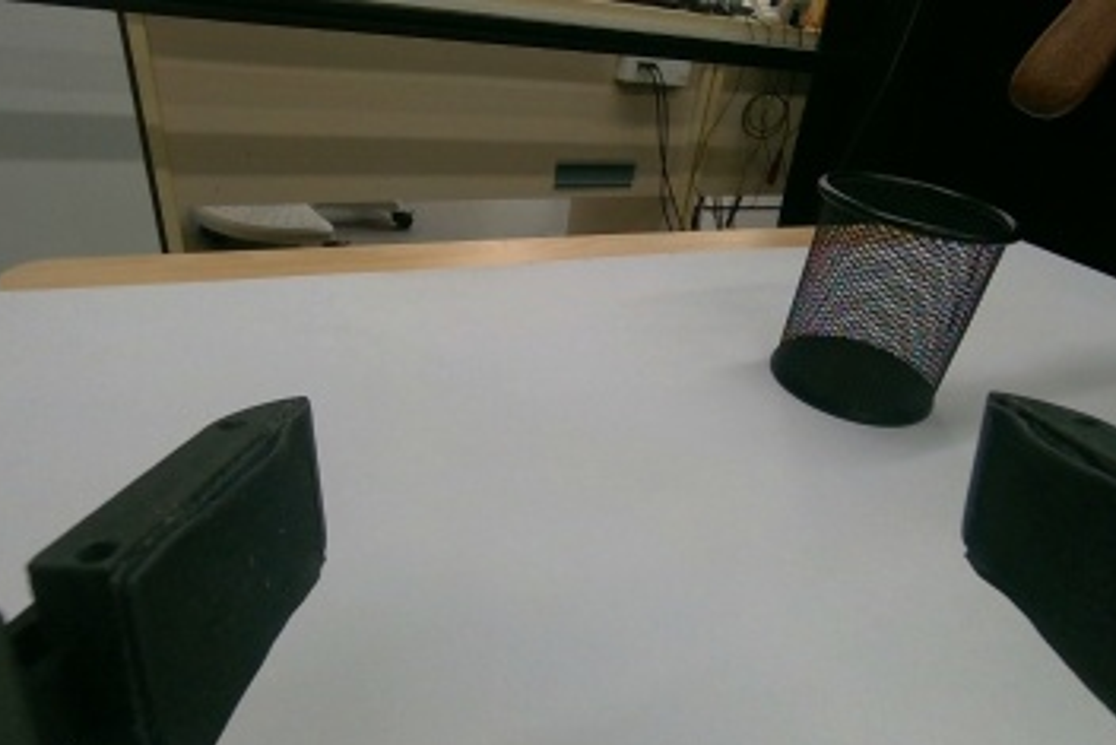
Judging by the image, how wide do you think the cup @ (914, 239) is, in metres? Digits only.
0.075
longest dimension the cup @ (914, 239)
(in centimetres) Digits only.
12.4
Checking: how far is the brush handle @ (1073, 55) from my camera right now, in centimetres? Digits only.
28.4
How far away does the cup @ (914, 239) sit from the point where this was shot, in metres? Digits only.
0.285
